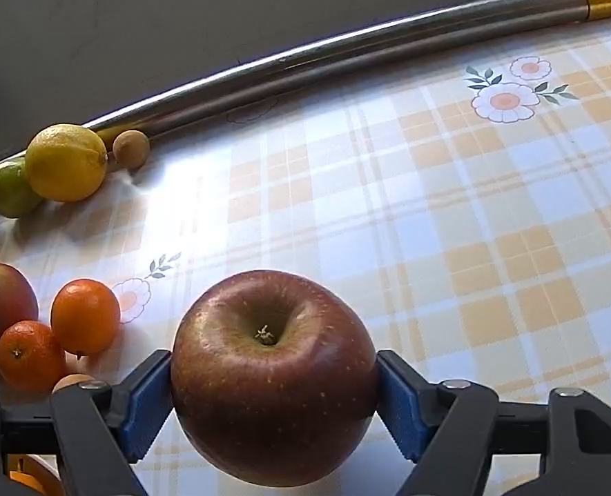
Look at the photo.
Query: Which is the closer of the two, the point at (569,282) or the point at (123,254)?
Result: The point at (569,282) sits closer.
Query: If I drew a straight line from the point at (569,282) to the point at (384,403), how long would it be? Measure in inches. No need to be exact.
Result: It comes to 5 inches.
Query: i need the depth for the point at (384,403)
Measure in inches. No need to be exact.
Result: Approximately 5 inches.
Query: Given the point at (257,32) and the point at (221,197), return the one closer to the camera.
Result: It's the point at (221,197).
Query: So how far is the point at (14,397) from the point at (257,32)? Measure in inches. No need to be exact.
Result: Roughly 50 inches in a straight line.
Query: How far is the point at (241,3) to the point at (123,254)? Measure in inches. No need to be exact.
Result: The distance is about 45 inches.
Query: What's the distance from my viewpoint to the point at (14,397)? Measure in inches. No need to be exact.
Result: Maybe 10 inches.
Query: What's the distance from my viewpoint to the point at (241,3)? Measure in inches. No need to be exact.
Result: About 49 inches.
